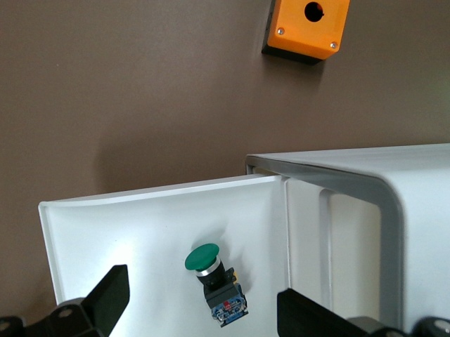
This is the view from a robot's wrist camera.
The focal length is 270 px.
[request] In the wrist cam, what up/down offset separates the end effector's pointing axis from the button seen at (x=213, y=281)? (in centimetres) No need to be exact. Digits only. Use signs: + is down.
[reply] +7
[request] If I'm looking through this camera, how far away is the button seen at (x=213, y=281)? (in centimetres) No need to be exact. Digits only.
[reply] 27
